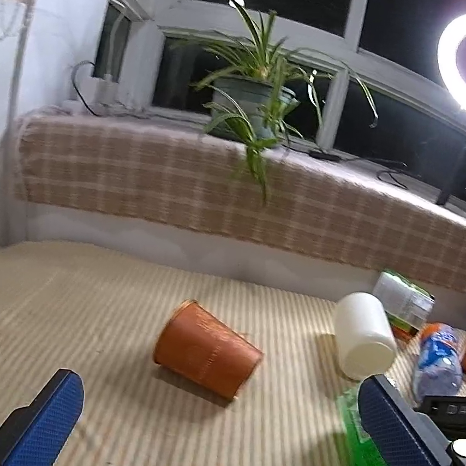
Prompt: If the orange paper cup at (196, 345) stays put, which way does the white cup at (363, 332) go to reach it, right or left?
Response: left

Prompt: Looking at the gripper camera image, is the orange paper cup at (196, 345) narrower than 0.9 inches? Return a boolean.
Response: false

